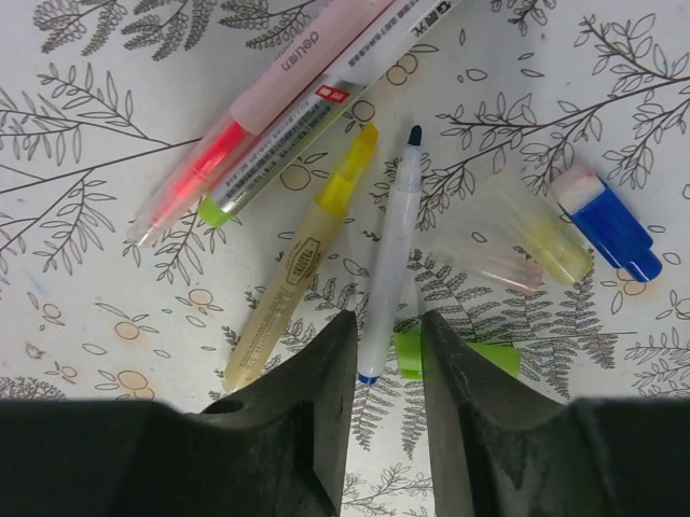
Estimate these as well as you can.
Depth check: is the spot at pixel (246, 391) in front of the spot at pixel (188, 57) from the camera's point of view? Yes
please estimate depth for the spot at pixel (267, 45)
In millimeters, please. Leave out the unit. 122
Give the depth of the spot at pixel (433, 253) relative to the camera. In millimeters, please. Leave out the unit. 142
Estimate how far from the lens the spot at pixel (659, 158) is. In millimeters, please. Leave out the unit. 119
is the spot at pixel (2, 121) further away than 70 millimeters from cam Yes
